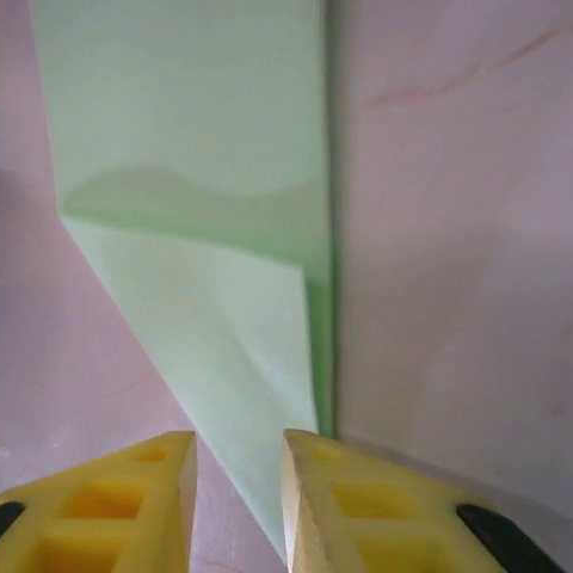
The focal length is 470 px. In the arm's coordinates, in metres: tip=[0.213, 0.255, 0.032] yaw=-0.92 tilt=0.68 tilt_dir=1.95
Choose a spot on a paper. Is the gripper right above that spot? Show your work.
Paper: at (185, 108)
Going straight down, the gripper lands at: (294, 410)
Error right in the picture ≈ -0.031 m
Error up in the picture ≈ 0.068 m
Picture right, in the arm's axes = (cos(yaw), sin(yaw)) = (cos(-0.92), sin(-0.92)) = (0.606, -0.796)
Picture up, in the arm's axes = (-sin(yaw), cos(yaw)) = (0.796, 0.606)
Move = error right × picture right + error up × picture up = -0.031 × (0.606, -0.796) + 0.068 × (0.796, 0.606) = (0.035, 0.066) m
New position = tip + move = (0.213, 0.255) + (0.035, 0.066) = (0.248, 0.321) m
Distance to move = √(0.035² + 0.066²) = 0.075 m
Lined up (within 0.02 m)? 0.075 ≥ 0.02, so no
